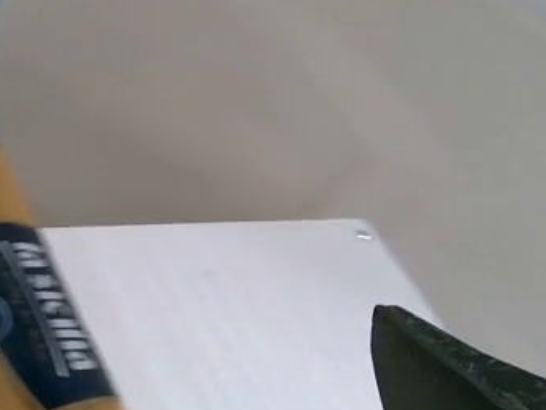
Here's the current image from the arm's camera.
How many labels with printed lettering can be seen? There is one label with printed lettering.
What depth would a depth sensor at the camera report for the dark blue label at [29, 338]? A rough figure will do. About 10 inches.
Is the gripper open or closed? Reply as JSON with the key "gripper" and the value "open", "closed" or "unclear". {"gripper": "unclear"}
distance camera the point at [362, 186]
A rough figure will do. Depth: 25 inches.
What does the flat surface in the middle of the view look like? Plain white, with straight edges
What's the depth of the point at [176, 349] in this frame? A rough figure will do. About 14 inches.
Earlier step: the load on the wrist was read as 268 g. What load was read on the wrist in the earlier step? 268 g
